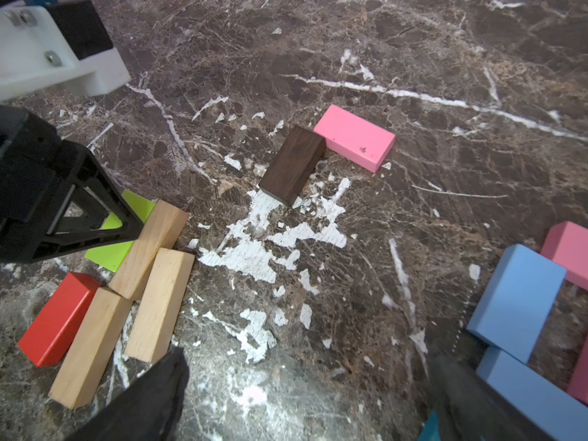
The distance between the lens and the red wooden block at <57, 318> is 8.0 inches.
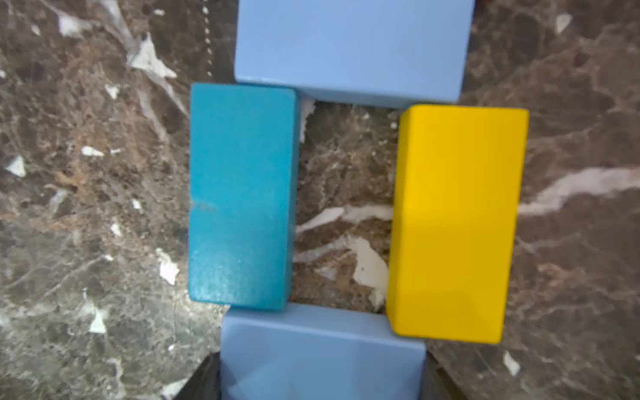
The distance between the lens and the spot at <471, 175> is 3.1 inches.
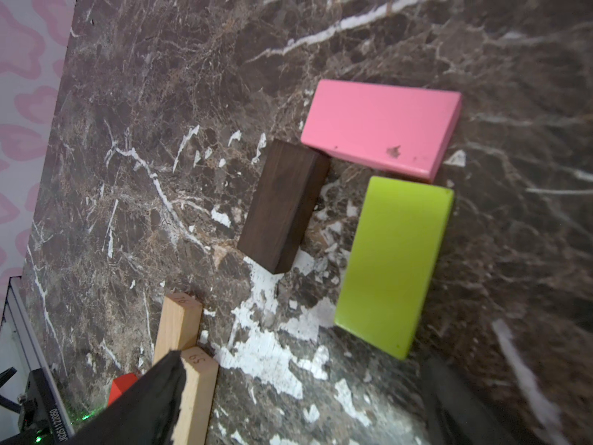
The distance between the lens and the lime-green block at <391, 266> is 3.7 inches.
